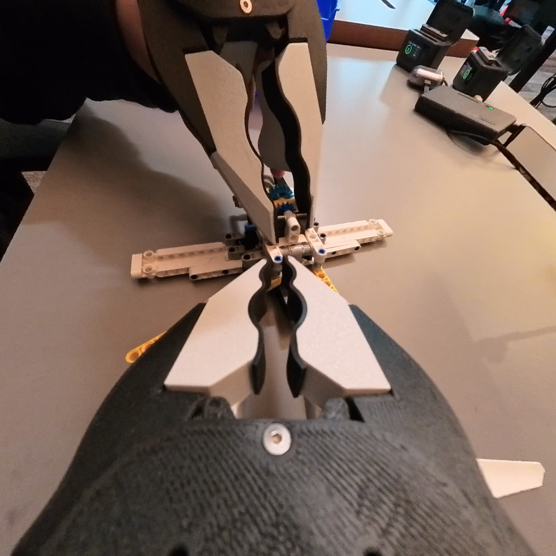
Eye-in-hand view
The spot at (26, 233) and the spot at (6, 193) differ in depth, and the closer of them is the spot at (26, 233).
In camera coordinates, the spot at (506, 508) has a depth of 142 mm.
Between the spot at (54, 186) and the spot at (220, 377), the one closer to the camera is the spot at (220, 377).
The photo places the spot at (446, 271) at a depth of 228 mm.
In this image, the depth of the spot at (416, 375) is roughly 67 mm.
